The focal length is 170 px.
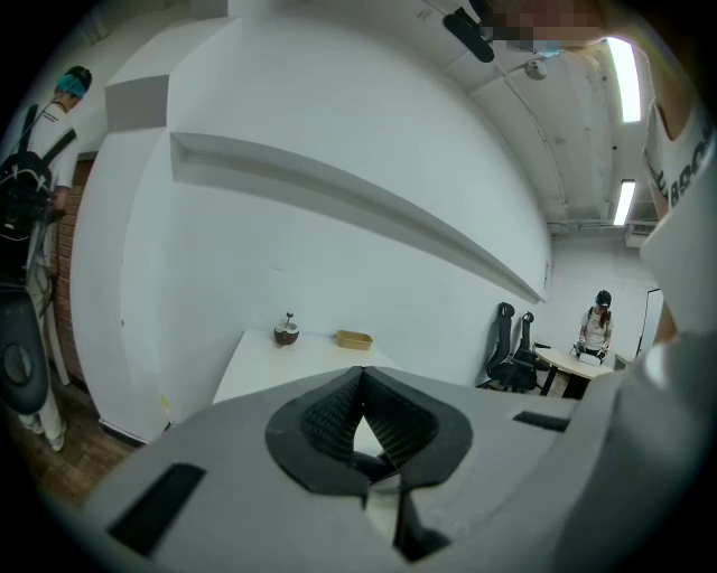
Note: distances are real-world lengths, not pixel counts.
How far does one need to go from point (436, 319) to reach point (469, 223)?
0.718m

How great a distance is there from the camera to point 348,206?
0.799 m

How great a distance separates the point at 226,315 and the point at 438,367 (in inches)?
59.79

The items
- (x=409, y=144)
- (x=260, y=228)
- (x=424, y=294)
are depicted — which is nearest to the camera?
(x=260, y=228)

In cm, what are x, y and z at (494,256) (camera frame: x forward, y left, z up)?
(118.9, -111.6, 23.5)

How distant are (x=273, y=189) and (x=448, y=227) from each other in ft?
3.182

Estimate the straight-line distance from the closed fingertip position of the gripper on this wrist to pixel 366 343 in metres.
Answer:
0.709

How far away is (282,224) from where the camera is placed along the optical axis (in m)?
0.691

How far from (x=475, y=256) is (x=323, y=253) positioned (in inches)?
49.75

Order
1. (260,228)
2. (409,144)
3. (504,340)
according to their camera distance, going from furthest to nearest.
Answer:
(504,340)
(409,144)
(260,228)

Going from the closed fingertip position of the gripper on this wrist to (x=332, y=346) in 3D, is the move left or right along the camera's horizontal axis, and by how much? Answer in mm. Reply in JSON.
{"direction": "left", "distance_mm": 140}

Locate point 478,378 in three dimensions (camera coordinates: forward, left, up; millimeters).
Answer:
(1703, -1476, -1181)

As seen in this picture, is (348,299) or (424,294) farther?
(424,294)

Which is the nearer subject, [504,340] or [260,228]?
[260,228]

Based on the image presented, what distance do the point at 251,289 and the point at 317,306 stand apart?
1.031ft

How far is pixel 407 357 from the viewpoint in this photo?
43.05 inches

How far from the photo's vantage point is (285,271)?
72.4cm

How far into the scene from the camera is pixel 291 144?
0.520m

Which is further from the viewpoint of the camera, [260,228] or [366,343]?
[366,343]

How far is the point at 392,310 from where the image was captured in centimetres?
98.2

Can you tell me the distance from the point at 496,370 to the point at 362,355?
2.301 m

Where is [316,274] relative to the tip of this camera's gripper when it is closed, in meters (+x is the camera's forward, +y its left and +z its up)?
(0.671, 0.217, 0.101)

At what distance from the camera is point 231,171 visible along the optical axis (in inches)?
22.05

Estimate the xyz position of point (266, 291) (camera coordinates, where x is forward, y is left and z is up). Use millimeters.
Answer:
(700, 425, -30)

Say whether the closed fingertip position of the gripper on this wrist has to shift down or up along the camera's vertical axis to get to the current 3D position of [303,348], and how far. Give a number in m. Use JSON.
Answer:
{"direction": "down", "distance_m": 0.208}

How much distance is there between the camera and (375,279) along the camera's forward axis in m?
0.910

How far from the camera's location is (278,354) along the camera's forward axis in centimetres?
54.8
